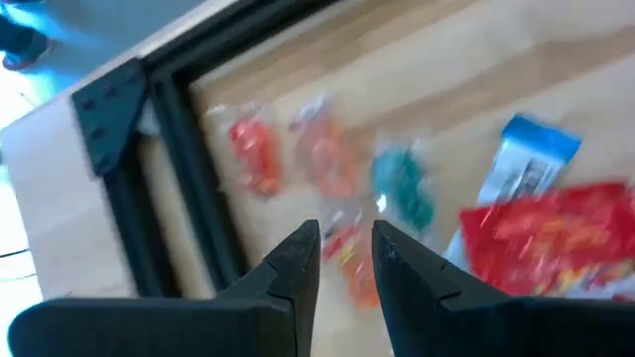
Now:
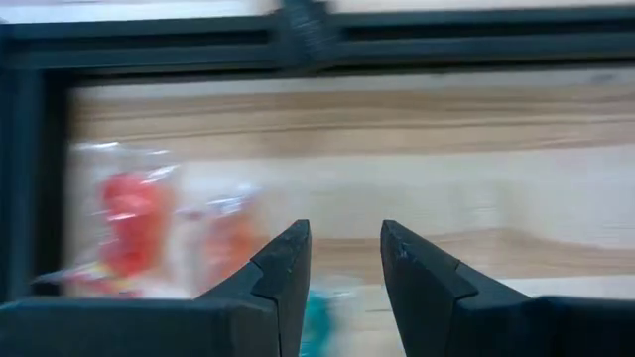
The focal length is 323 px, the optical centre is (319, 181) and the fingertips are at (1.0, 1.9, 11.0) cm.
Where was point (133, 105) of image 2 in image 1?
[228, 76]
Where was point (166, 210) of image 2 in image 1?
[272, 136]
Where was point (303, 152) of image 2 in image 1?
[353, 58]
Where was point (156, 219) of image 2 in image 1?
[268, 144]
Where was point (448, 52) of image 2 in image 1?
out of view
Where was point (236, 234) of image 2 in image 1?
[325, 133]
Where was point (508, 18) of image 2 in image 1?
out of view
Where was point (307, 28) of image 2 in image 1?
out of view
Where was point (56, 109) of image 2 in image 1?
[186, 98]
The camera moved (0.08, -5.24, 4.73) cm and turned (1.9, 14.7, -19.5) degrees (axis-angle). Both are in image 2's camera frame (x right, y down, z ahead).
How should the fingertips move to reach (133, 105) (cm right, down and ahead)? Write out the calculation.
Same point in image 1: (228, 76)
Lens distortion: small
Without the rotation = (228, 76) rotated by (-1.9, -14.7, 19.5) degrees = (177, 37)
Parallax in y = 37 - 105 = -68 px
Pixels from centre = 37 - 181 = -144 px
Depth = (focal length · move down - pixels from centre · move ahead) / parallax = (323 · (-5.24) - (-144) · 4.73) / (-68) = (-1692.52 - (-681.12)) / (-68) = -1011.4 / (-68) = 14.9 cm
Right of the camera = (x - centre x) · depth / focal length = (133 - 319) · 14.9 / 323 = -8.6 cm
Down from the camera = (y - centre y) · depth / focal length = (105 - 181) · 14.9 / 323 = -3.5 cm
Offset = (right, down, depth) - fingertips = (-8.6, -3.5, 14.9) - (1.0, 1.9, 11.0) = (-9.6, -5.4, 3.9) cm
Is that point where the fingertips would close? no
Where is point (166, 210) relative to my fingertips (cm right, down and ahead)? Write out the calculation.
Same point in image 1: (272, 136)
Lens distortion: small
Without the rotation = (272, 136) rotated by (-1.9, -14.7, 19.5) degrees = (202, 116)
Parallax in y = 116 - 210 = -94 px
Pixels from centre = 116 - 181 = -65 px
Depth = (focal length · move down - pixels from centre · move ahead) / parallax = (323 · (-5.24) - (-65) · 4.73) / (-94) = (-1692.52 - (-307.45)) / (-94) = -1385.07 / (-94) = 14.7 cm
Right of the camera = (x - centre x) · depth / focal length = (166 - 319) · 14.7 / 323 = -7.0 cm
Down from the camera = (y - centre y) · depth / focal length = (210 - 181) · 14.7 / 323 = 1.3 cm
Offset = (right, down, depth) - fingertips = (-7.0, 1.3, 14.7) - (1.0, 1.9, 11.0) = (-8.0, -0.6, 3.7) cm
Is that point where the fingertips would close? no
